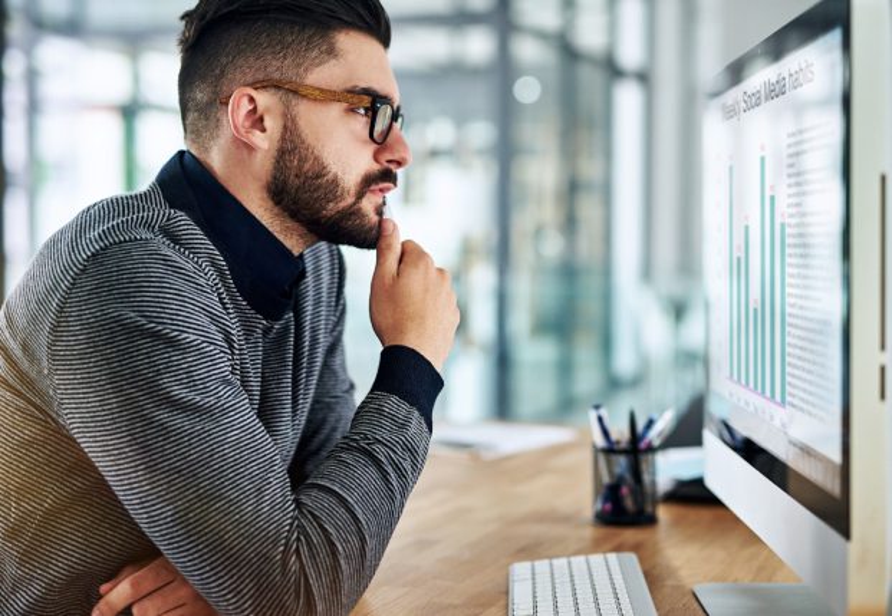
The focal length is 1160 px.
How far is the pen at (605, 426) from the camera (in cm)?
170.1
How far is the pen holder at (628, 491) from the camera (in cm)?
168.6
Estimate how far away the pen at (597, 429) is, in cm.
170.7
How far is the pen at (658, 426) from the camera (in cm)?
171.7
